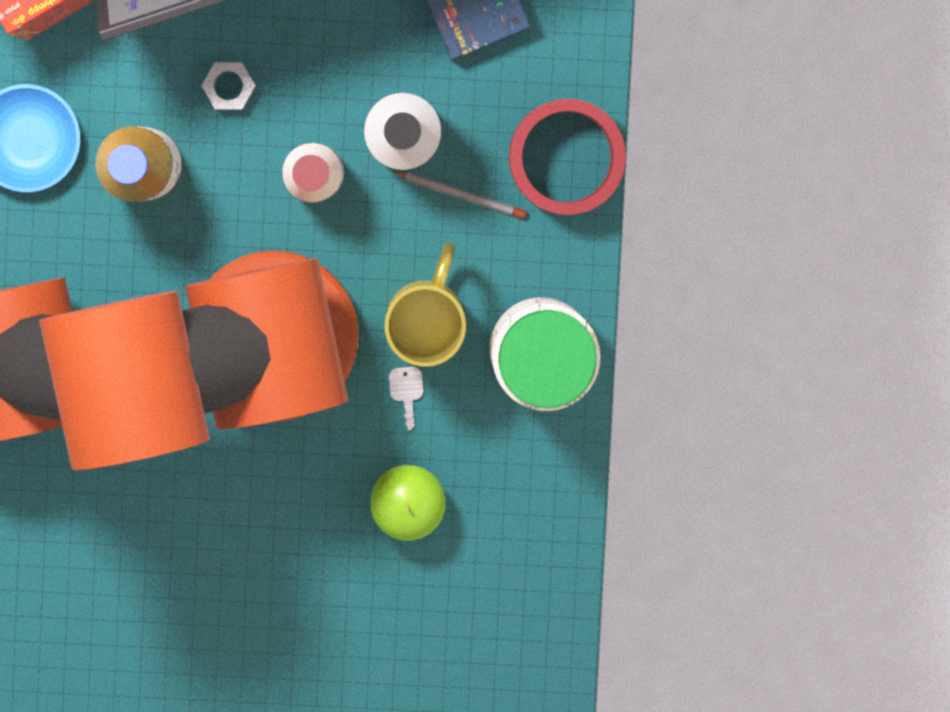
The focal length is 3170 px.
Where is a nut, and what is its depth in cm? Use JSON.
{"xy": [220, 70], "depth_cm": 263.4}
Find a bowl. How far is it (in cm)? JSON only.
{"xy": [35, 138], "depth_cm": 265.2}
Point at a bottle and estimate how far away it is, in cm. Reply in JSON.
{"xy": [403, 131], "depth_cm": 252.0}
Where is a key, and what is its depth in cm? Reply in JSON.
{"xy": [406, 389], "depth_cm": 267.0}
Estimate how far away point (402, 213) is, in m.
2.664
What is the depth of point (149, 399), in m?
2.386
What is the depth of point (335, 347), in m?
2.535
